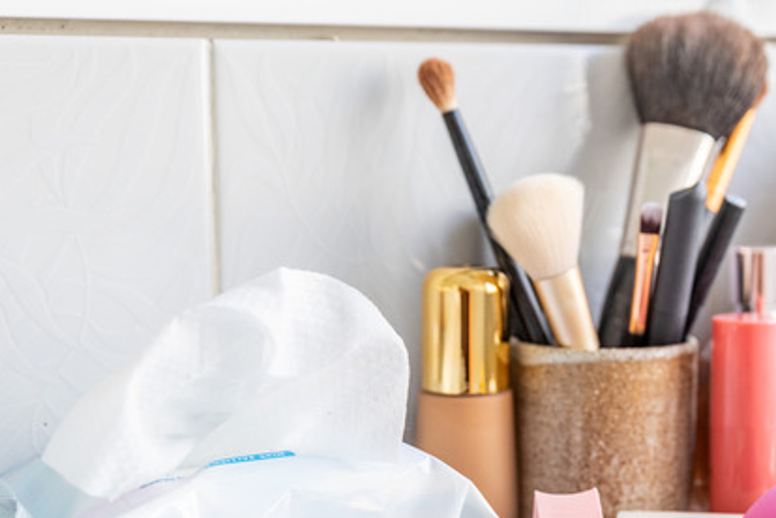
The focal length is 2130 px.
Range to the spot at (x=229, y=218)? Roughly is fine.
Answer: Around 30 inches.
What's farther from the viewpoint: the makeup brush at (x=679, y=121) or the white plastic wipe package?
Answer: The makeup brush.
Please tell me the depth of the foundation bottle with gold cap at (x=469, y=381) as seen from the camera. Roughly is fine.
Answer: Around 29 inches.
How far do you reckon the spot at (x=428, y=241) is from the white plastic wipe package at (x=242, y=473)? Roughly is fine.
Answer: Around 6 inches.
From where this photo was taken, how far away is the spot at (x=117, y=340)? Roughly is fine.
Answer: Around 29 inches.
